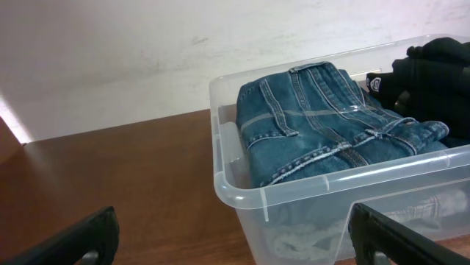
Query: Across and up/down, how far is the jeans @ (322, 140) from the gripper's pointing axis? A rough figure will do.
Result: right by 9 centimeters; down by 4 centimeters
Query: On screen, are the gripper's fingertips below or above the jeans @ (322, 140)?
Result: below
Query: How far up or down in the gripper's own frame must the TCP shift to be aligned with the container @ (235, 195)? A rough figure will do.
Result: down by 5 centimeters
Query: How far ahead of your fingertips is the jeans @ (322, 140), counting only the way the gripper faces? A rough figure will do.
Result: roughly 14 centimeters
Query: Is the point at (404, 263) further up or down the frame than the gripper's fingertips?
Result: down
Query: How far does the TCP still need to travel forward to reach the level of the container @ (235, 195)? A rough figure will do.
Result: roughly 8 centimeters
